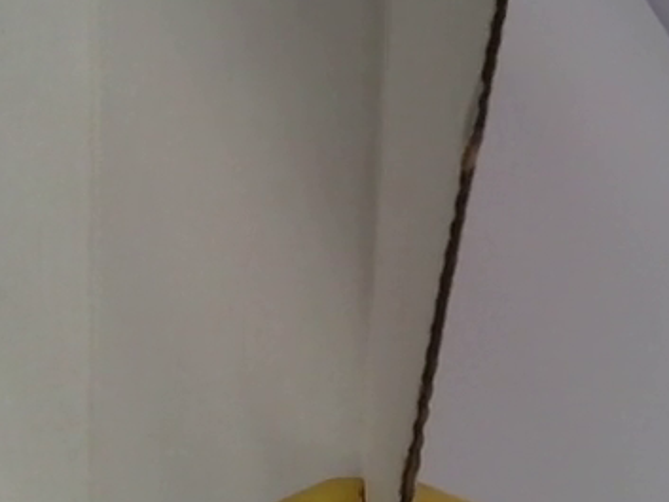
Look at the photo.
- what is distance of pixel 654,167 to the camera
- 41.1 cm.
- Estimate depth: pixel 533,186.
- 36.9 cm.
- Please tell me the depth of pixel 658,286 as seen from the camera.
- 38.9 cm.
- What depth does the camera see pixel 596,180 at?
- 38.9 cm.
